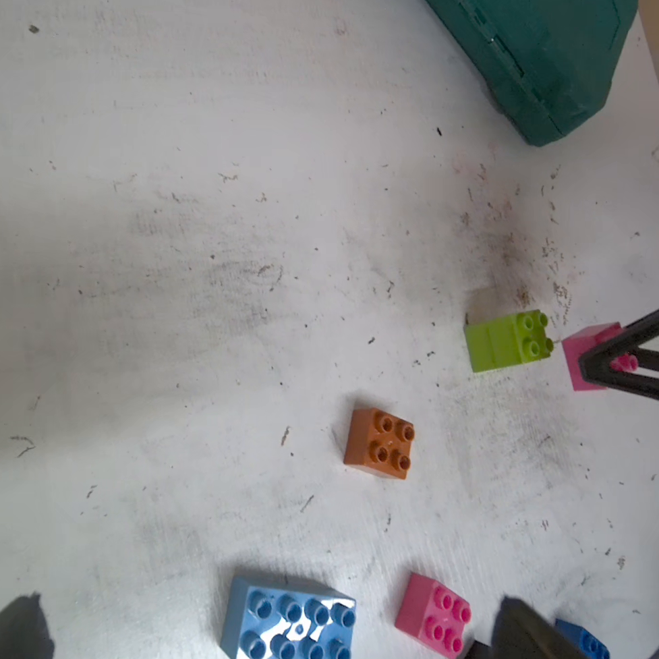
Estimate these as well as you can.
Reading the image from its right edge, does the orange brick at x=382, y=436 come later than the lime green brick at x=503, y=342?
yes

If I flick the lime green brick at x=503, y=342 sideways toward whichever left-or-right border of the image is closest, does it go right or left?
right

